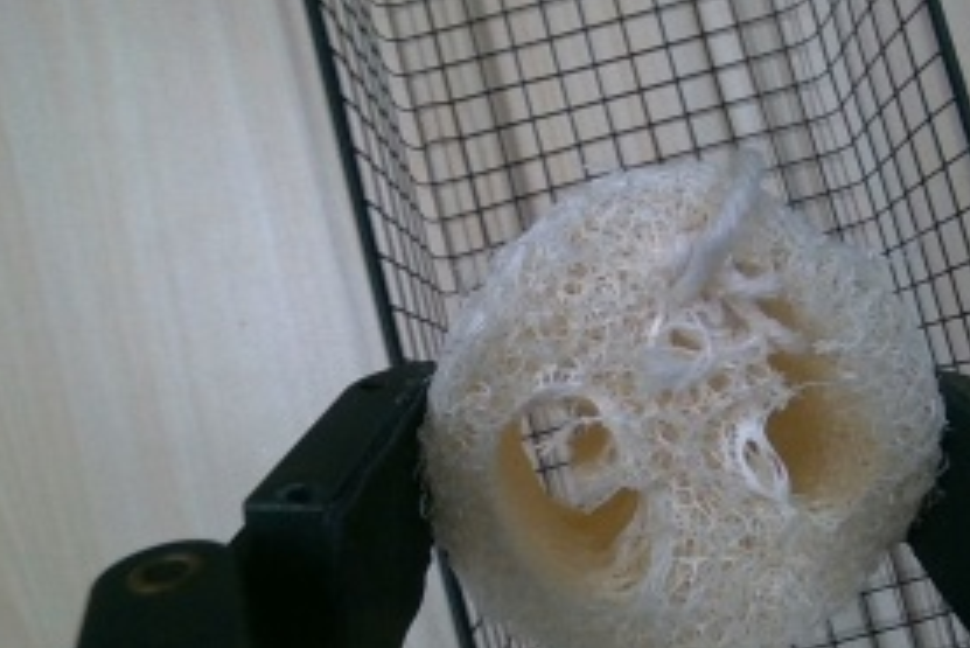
To fit around the loofah sponge, the fingers should spread 48 millimetres.
